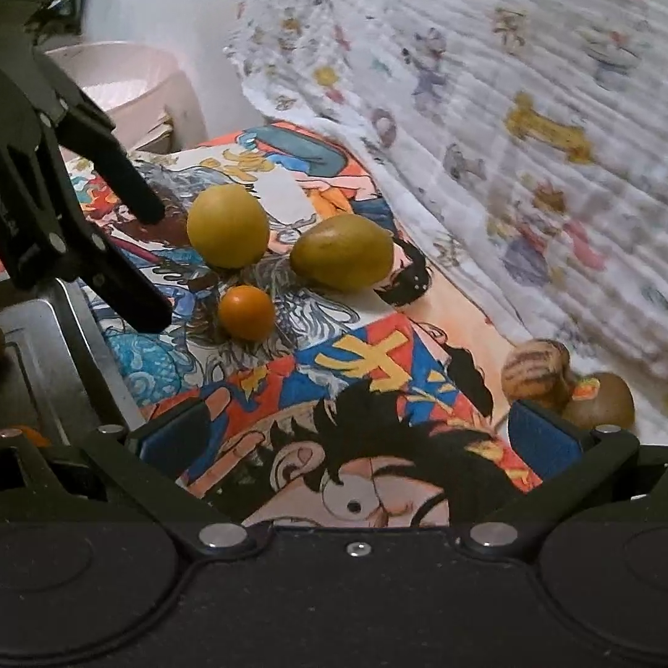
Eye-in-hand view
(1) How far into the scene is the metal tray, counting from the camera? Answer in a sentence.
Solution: Looking through the camera, the metal tray is about 9 inches away.
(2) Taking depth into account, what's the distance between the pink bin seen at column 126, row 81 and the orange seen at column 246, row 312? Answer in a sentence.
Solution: The estimated distance from the orange to the pink bin is 42 inches.
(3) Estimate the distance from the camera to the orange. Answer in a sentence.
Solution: The z-distance from the camera to the orange is 11 inches.
